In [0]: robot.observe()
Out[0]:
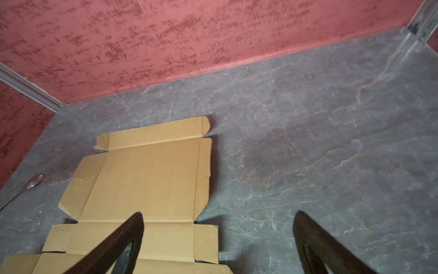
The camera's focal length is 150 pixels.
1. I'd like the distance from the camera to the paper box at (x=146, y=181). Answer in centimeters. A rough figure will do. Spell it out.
thirty-three centimetres
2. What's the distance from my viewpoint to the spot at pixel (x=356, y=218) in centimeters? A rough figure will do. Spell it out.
twenty-one centimetres
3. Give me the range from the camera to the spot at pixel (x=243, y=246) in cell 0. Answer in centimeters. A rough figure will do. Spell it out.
twenty-three centimetres
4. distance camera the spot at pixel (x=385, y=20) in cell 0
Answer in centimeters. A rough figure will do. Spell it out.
thirty-six centimetres
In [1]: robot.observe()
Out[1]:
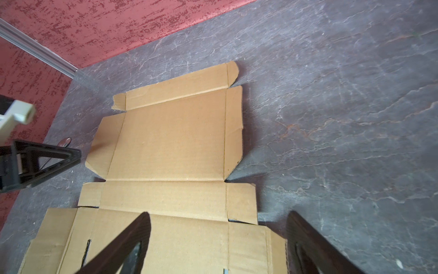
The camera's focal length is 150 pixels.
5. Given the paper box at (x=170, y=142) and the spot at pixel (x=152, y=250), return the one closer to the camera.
the spot at pixel (x=152, y=250)
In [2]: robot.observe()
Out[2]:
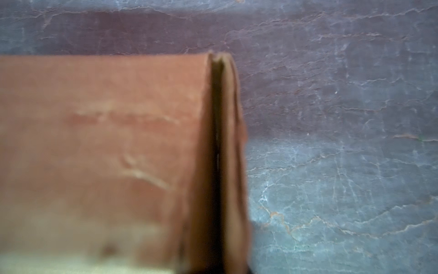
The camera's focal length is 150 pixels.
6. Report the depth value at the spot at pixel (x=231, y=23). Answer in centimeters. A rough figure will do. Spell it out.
twenty-two centimetres
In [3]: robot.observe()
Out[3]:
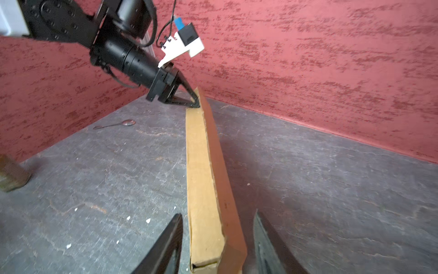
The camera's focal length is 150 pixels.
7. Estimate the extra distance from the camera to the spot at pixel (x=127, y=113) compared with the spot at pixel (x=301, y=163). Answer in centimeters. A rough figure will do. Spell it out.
twenty-five centimetres
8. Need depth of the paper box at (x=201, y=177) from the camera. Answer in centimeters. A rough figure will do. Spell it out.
twenty-one centimetres
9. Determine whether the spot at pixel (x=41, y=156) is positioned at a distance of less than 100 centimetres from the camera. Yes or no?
yes
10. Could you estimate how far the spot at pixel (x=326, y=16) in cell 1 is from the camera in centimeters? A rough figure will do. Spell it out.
twenty-six centimetres
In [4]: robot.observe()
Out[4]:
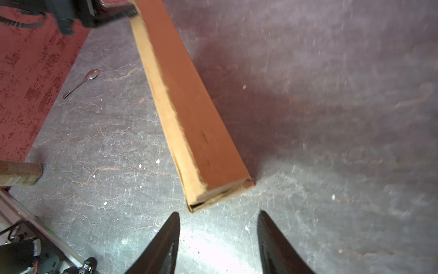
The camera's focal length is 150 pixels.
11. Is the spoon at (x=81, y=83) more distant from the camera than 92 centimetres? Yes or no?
no
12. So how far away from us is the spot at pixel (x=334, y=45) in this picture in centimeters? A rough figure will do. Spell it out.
twenty-nine centimetres
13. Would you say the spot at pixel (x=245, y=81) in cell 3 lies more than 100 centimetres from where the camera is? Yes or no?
no
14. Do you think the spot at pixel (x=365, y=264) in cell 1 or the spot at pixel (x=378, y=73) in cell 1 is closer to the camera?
the spot at pixel (x=365, y=264) in cell 1
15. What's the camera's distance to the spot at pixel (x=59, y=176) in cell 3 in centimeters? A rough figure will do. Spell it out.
forty-five centimetres
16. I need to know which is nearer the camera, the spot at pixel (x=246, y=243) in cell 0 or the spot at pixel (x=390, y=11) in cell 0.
the spot at pixel (x=246, y=243) in cell 0
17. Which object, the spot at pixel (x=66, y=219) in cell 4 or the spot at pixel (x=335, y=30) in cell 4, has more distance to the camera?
the spot at pixel (x=66, y=219) in cell 4
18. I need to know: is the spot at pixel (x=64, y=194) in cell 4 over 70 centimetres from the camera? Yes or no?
no
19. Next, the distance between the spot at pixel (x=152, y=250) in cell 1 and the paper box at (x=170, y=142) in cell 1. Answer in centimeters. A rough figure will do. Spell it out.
seventeen centimetres
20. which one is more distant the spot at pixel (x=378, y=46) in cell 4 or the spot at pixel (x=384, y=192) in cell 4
the spot at pixel (x=378, y=46) in cell 4
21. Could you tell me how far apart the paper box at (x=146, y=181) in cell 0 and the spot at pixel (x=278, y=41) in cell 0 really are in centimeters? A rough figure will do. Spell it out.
forty-six centimetres
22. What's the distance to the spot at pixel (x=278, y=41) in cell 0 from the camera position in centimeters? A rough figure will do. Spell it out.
forty centimetres
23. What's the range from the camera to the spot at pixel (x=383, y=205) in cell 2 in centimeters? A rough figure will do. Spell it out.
eighteen centimetres
